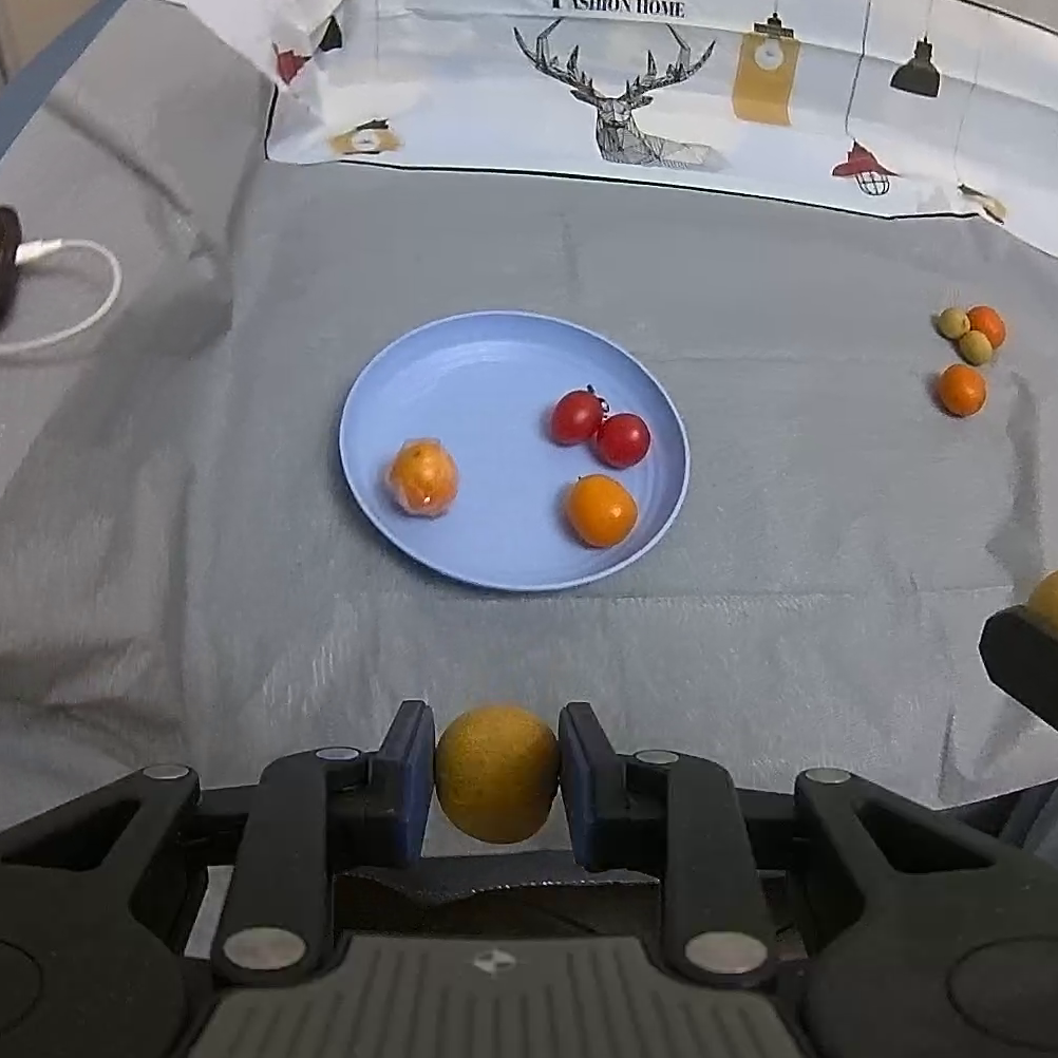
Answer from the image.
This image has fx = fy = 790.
Between the grey cloth at (109, 555) and the printed deer-pattern sheet at (660, 60), the one lying at greater depth is the printed deer-pattern sheet.
Between the yellow fruit at (496, 756) and the orange fruit at (602, 513), the one lying at greater depth is the orange fruit.
The estimated width of the orange fruit at (602, 513) is 3.4 cm.
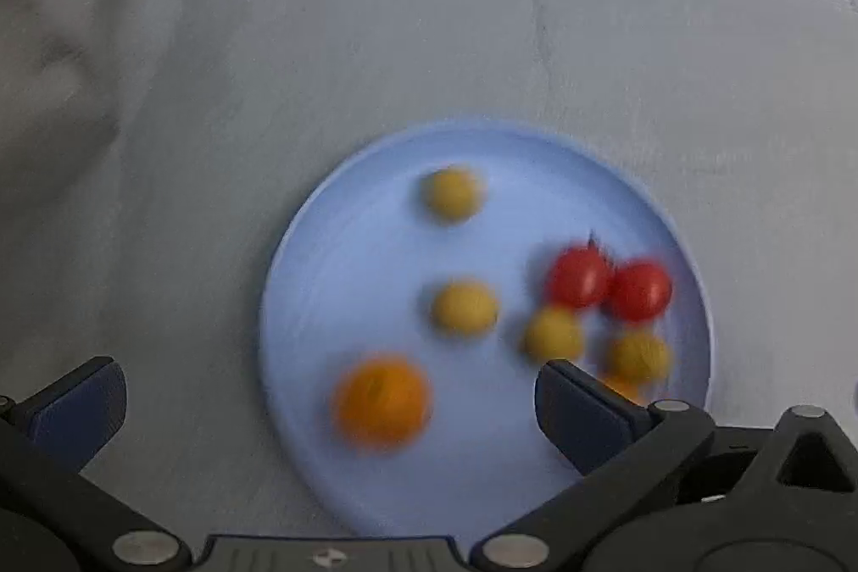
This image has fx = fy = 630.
Between the plastic-wrapped orange at (383, 401) and the blue plate, the one lying at greater depth is the blue plate.
The estimated width of the plastic-wrapped orange at (383, 401) is 3.6 cm.
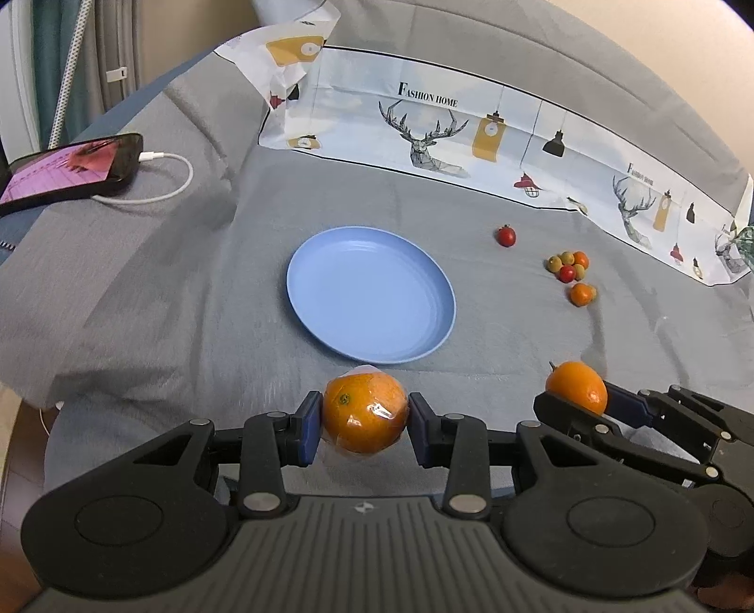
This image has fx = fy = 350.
Between the blue plate and the gray cloth at (153, 318), the one lying at greater depth is the blue plate.
The estimated width of the blue plate is 19.4 cm.
